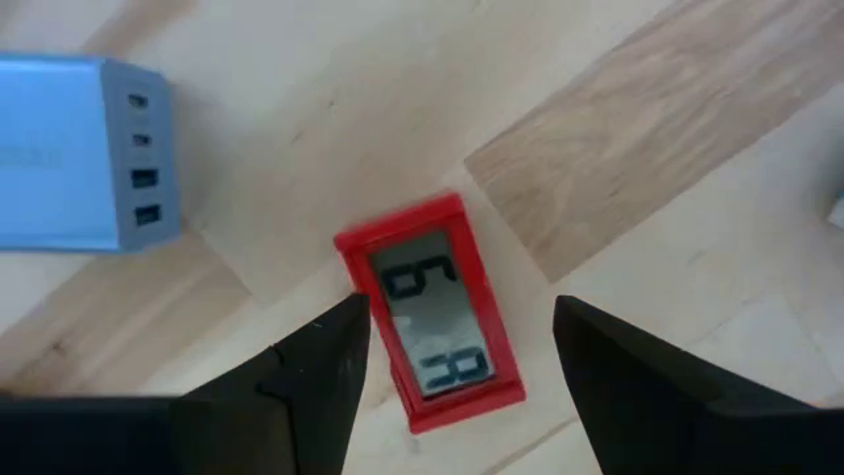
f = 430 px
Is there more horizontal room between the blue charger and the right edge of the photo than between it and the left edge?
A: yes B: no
A
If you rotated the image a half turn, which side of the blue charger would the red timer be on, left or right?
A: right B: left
B
